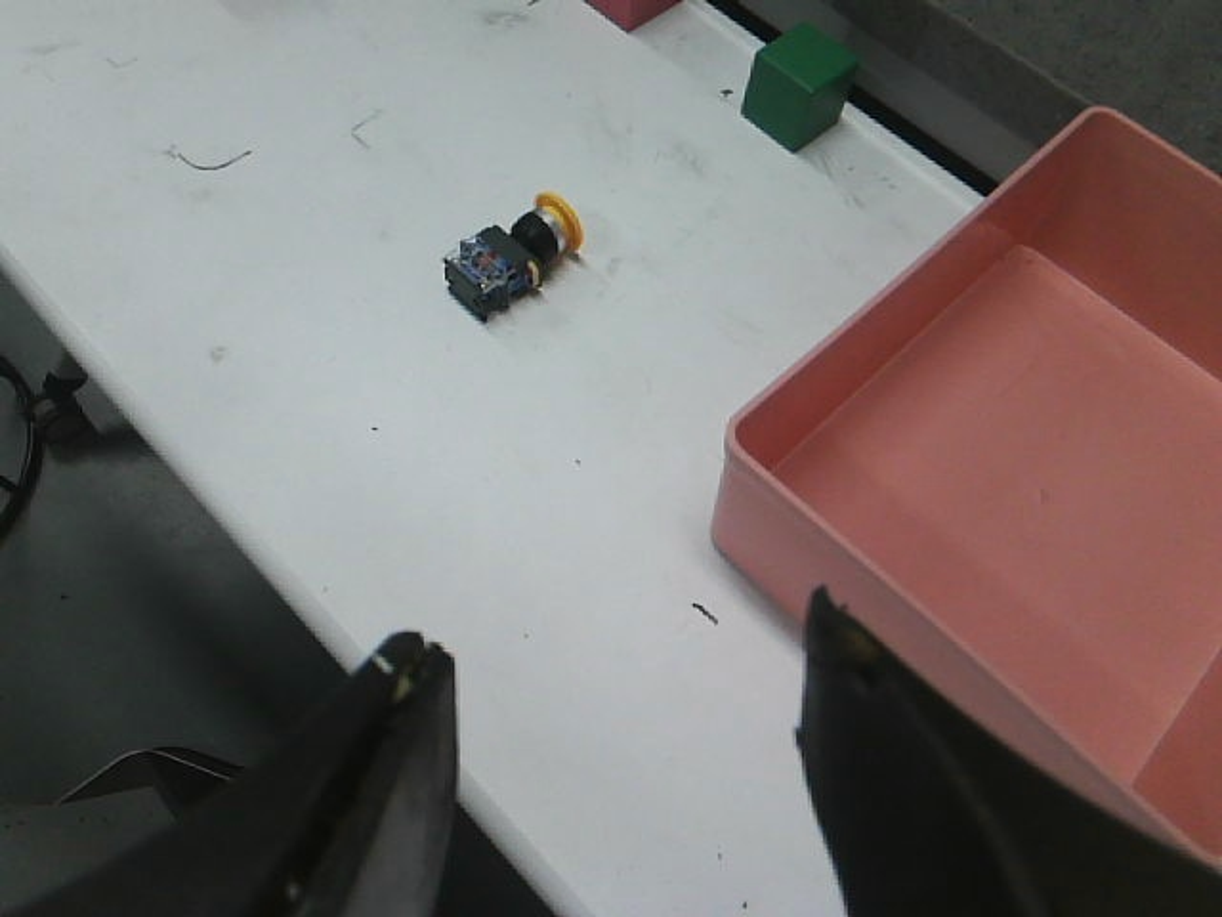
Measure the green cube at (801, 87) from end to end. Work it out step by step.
True span ≈ 6.6 cm
Edges: (754, 56), (838, 112)
Span in the image = √((838 - 754)² + (112 - 56)²) = 101 px
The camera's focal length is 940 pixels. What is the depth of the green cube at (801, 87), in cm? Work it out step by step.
Distance = focal length · true span / span in the image = 940 · 6.6 / 101 = 61.4 cm
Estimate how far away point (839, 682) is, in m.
0.098
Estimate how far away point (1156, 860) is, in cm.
6.5
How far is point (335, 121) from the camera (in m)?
0.591
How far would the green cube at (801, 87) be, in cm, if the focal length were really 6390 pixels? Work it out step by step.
Distance = focal length · true span / span in the image = 6390 · 6.6 / 101 = 417.6 cm
